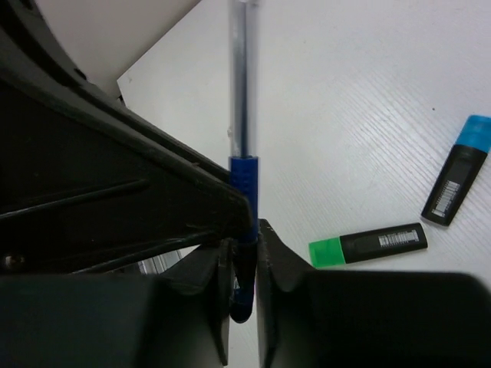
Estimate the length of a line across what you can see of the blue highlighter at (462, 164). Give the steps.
Physical span ≈ 10.6 cm
Opposite edges: (433, 222), (487, 117)
Span in pixels = √((487 − 433)² + (222 − 117)²) = 118 px
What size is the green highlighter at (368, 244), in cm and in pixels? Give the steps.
Physical span ≈ 10.3 cm
Opposite edges: (311, 255), (424, 235)
Span in pixels = √((424 − 311)² + (255 − 235)²) = 115 px
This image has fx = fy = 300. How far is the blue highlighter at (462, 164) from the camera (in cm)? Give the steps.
Depth = focal length × physical span ÷ span in pixels = 300 × 10.6 ÷ 118 = 26.9 cm
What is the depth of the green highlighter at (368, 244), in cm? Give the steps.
Depth = focal length × physical span ÷ span in pixels = 300 × 10.3 ÷ 115 = 26.9 cm
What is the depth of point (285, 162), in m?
0.365
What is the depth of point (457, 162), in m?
0.268
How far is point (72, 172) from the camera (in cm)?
8.9
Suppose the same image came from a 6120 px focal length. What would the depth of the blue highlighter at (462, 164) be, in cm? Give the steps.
Depth = focal length × physical span ÷ span in pixels = 6120 × 10.6 ÷ 118 = 549.8 cm
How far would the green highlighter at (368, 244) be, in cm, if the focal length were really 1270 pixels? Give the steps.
Depth = focal length × physical span ÷ span in pixels = 1270 × 10.3 ÷ 115 = 113.7 cm
